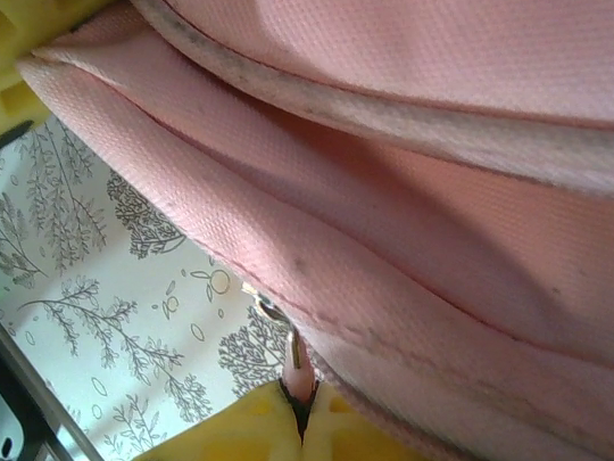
In camera coordinates, the point at (308, 427) has a depth of 0.071 meters.
In this image, the depth of the point at (183, 103) is roughly 0.074 meters.
Measured in 3D, the distance from the point at (247, 137) to the point at (195, 195) is 0.013 meters.
Relative to the camera, the point at (34, 75) sits at a depth of 0.072 meters.
